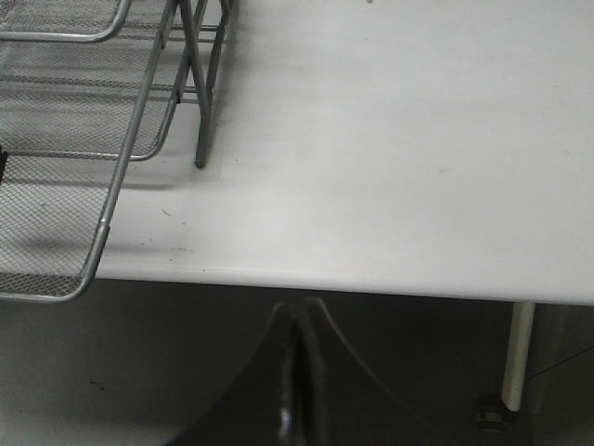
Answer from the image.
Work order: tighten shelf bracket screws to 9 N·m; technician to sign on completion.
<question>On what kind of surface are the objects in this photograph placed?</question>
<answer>They are placed on a plain white tabletop.</answer>
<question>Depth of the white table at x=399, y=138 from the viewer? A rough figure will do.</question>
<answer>0.47 m.</answer>
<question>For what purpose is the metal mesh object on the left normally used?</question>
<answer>Holding or organising items</answer>
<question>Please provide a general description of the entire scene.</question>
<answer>A grey wire mesh rack with several tiers stands at the left of a largely empty white table. Below the table's front edge, a dark floor and a pale table leg are visible. A dark, blurred shape extends into the view from the bottom centre.</answer>
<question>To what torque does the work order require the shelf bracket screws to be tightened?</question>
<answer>9 N·m</answer>
